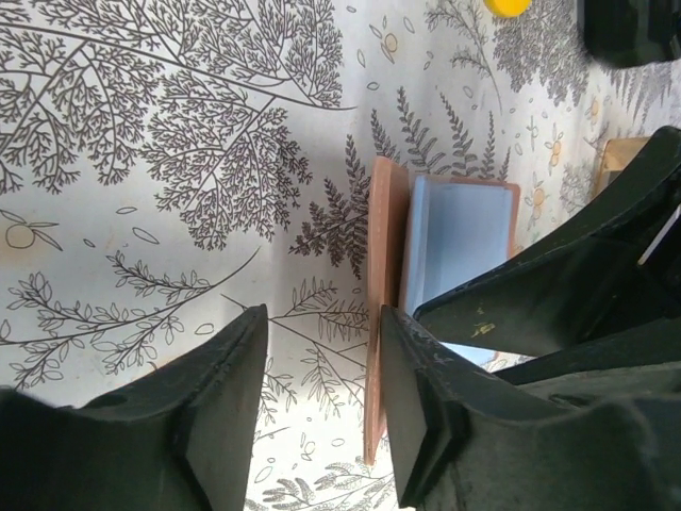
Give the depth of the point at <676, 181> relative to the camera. About 16.3 cm
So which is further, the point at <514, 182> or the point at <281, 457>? The point at <514, 182>
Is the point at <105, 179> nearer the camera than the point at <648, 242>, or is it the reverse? The point at <105, 179>
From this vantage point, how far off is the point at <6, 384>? About 12.3 cm
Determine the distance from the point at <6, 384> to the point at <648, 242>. About 21.7 cm
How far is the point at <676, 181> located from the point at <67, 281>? About 20.3 cm
